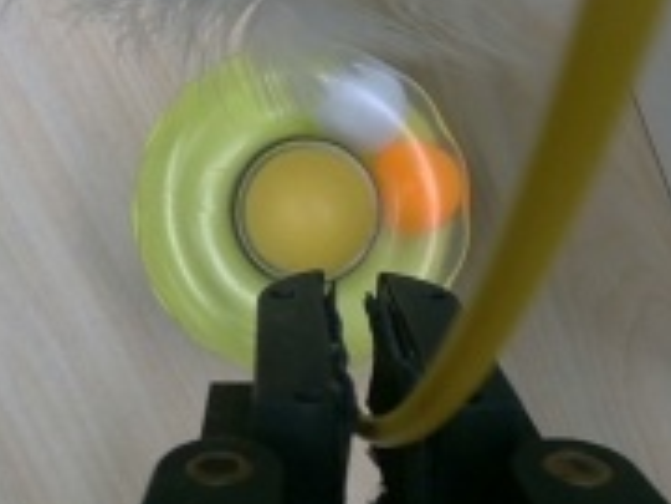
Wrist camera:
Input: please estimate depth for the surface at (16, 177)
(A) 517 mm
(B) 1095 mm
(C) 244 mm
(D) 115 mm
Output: C
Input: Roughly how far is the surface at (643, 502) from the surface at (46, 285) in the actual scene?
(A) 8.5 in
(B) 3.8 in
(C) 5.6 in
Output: A
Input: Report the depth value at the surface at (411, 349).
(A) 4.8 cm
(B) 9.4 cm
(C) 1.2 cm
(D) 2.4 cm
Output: B
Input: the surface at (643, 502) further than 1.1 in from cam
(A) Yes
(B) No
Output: A
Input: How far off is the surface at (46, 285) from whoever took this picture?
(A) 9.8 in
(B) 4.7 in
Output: A
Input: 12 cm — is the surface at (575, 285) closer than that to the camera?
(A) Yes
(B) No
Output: B
